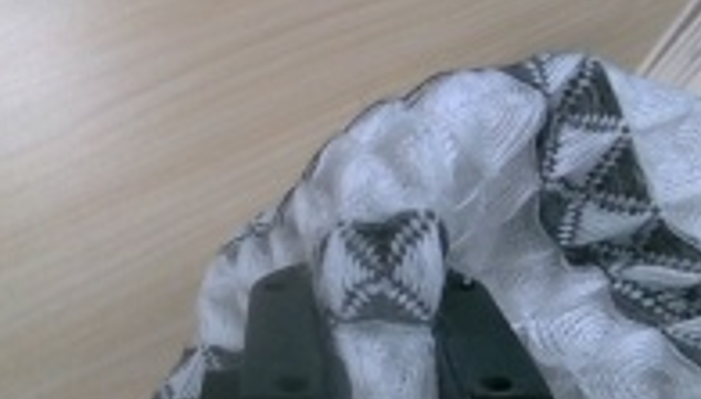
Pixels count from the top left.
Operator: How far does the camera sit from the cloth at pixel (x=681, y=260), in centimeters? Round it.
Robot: Roughly 11 centimeters.
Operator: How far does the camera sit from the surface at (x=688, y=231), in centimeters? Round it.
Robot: Roughly 11 centimeters.
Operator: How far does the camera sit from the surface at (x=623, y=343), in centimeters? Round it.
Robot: Roughly 11 centimeters.
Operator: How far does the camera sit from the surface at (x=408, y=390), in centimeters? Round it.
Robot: Roughly 9 centimeters.
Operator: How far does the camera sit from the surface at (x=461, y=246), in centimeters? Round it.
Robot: Roughly 12 centimeters.
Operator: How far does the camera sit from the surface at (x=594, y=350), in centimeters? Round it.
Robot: Roughly 11 centimeters.
